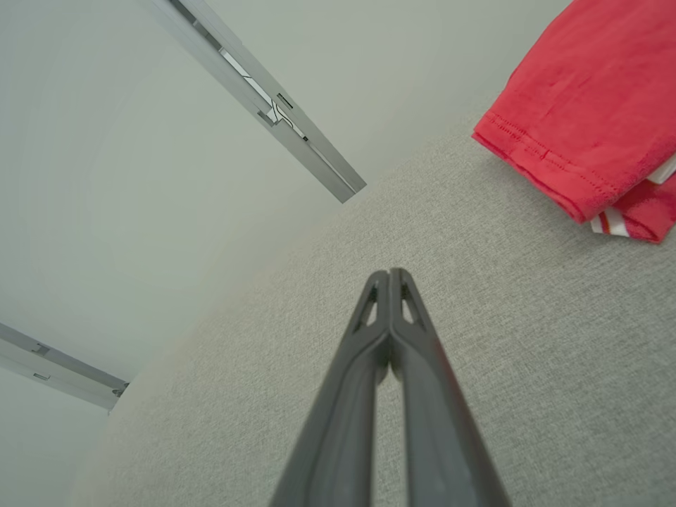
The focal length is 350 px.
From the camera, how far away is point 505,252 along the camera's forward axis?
20.7 cm

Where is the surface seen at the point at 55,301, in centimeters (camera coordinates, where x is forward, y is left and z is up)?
(97.8, 74.2, -12.5)

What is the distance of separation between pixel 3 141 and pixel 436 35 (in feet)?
2.705

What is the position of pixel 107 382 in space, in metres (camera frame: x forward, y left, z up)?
(1.172, 0.730, -0.412)

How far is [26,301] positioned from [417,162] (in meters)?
1.111

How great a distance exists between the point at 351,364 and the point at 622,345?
5.49 inches

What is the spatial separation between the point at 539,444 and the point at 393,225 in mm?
212

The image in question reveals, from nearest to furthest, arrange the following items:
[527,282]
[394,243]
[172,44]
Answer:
[527,282] → [394,243] → [172,44]

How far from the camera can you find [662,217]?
0.145 meters

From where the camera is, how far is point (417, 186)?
1.104 feet

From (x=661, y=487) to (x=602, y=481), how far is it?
0.063 feet

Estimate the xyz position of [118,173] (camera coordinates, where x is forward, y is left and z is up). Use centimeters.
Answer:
(74.7, 44.3, 16.3)

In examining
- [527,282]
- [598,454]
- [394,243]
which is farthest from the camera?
[394,243]

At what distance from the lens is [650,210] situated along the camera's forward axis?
0.147 m

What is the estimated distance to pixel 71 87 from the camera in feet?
2.075

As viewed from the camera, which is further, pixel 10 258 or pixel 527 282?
pixel 10 258

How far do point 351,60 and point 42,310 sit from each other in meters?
1.030

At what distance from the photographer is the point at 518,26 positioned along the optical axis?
574 millimetres

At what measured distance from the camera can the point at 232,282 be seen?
3.092 feet

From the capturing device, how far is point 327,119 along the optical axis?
0.692 meters

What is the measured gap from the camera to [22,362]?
104.1 centimetres

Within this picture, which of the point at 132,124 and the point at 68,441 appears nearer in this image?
the point at 132,124

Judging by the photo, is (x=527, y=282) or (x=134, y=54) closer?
(x=527, y=282)
